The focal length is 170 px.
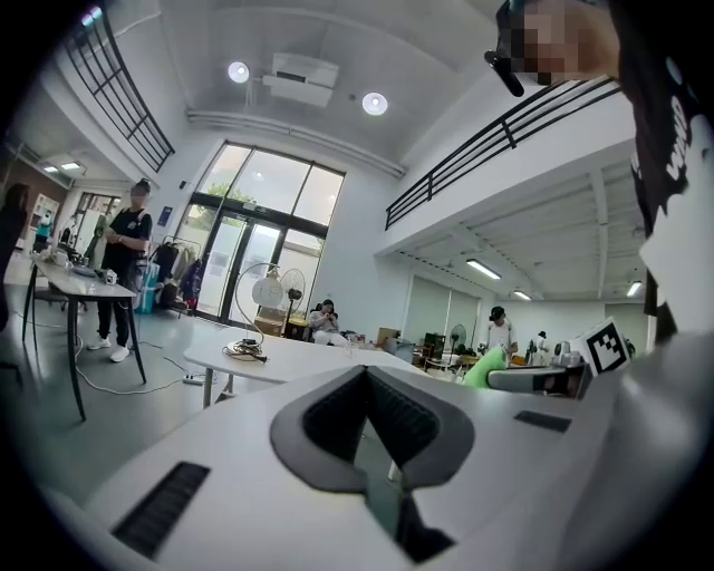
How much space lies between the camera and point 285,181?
3666 mm

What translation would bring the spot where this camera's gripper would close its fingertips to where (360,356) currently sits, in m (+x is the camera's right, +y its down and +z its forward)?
(0.002, 0.441, 0.986)

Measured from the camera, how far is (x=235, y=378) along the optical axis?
1.408 m

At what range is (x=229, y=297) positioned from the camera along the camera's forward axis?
3.080 m

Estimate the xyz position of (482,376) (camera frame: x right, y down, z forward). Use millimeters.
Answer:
(172, 130, 187)

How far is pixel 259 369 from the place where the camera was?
0.529 metres

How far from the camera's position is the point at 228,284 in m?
3.081

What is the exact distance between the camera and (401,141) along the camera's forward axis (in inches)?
128.17

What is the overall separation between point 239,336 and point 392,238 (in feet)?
10.163

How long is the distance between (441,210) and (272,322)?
3212 millimetres

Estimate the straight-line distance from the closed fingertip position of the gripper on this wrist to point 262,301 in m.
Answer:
0.688

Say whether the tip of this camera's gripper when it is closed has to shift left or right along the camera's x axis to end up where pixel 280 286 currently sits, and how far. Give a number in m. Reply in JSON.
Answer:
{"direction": "left", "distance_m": 0.356}

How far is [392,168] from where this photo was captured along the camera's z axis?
157.37 inches

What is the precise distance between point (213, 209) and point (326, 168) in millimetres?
3029

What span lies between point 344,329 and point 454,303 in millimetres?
3764

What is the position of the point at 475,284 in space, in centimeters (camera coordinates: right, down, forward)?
(416.9, 3.5, 535.3)

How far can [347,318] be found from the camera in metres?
3.715

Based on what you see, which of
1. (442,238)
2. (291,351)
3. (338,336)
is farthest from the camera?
(442,238)

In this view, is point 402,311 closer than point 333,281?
No

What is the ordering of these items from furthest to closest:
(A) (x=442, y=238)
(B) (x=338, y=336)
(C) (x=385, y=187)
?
(C) (x=385, y=187)
(A) (x=442, y=238)
(B) (x=338, y=336)

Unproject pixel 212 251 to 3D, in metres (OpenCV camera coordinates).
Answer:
(-3.233, -0.717, 2.991)

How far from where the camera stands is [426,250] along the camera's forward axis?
3.697m

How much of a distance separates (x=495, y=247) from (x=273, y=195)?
492.7 cm

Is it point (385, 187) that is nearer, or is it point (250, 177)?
point (250, 177)

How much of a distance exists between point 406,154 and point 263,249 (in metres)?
4.140

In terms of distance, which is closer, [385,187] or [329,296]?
[329,296]

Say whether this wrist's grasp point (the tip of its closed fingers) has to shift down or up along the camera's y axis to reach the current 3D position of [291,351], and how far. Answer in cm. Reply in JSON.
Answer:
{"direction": "down", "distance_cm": 32.0}
